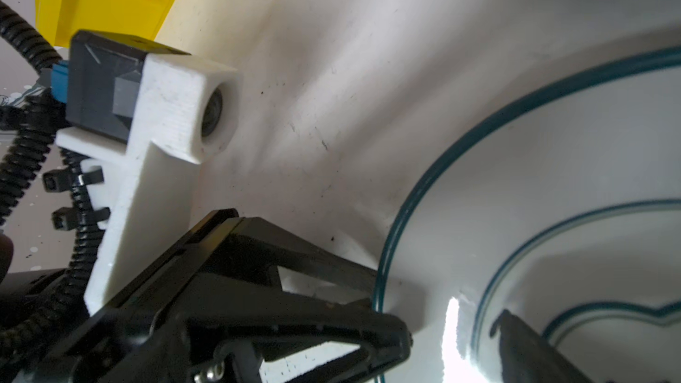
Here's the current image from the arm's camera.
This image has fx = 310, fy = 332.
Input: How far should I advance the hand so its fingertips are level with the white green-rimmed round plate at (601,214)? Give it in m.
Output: 0.012m.
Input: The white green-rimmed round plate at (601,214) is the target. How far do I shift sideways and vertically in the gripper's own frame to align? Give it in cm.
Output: Right by 7.4cm, up by 3.3cm.
